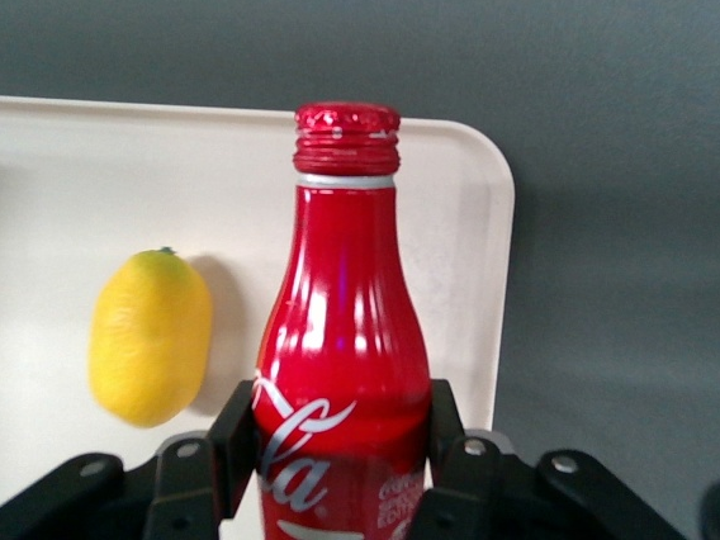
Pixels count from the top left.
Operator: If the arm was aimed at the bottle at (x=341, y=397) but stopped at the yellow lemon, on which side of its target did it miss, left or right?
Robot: Left.
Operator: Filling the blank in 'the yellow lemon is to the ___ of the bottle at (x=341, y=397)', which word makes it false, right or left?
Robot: Right.
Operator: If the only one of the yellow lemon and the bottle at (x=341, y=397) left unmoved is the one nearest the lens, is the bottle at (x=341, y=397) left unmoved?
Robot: Yes.
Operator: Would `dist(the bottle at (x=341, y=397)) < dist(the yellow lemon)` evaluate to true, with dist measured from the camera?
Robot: Yes.
